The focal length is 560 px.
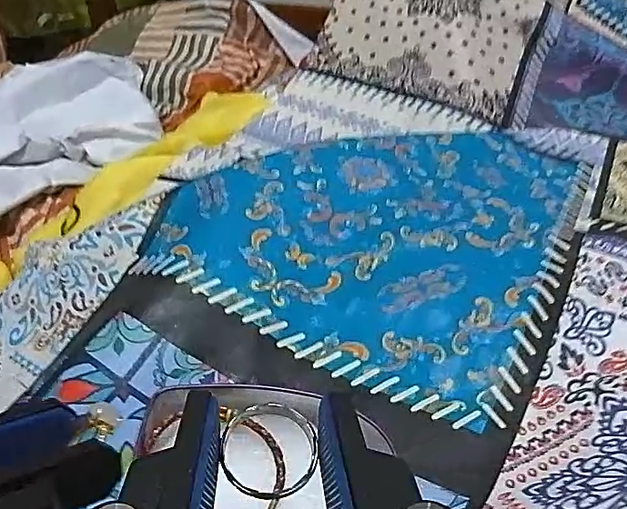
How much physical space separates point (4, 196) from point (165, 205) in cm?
40.6

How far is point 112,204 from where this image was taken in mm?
442

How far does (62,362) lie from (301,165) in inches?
7.05

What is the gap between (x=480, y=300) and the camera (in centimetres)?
26.8

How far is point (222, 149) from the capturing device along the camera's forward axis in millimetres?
481

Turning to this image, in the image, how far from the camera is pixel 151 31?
39.96 inches

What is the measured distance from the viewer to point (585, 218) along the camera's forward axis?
0.327m

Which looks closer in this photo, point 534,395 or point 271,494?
point 271,494

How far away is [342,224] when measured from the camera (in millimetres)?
316

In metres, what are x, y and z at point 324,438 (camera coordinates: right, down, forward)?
(0.003, 0.037, 0.109)

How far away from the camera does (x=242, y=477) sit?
19.6 centimetres

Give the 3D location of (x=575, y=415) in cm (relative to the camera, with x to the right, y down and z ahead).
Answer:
(11.5, 6.8, 21.9)

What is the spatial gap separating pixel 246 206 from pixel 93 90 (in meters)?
0.673

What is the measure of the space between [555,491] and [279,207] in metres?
0.206

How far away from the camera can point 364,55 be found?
560 mm

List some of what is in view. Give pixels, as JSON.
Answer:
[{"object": "bangle", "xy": [267, 448]}]

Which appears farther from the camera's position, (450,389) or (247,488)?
(450,389)

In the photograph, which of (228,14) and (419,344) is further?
(228,14)
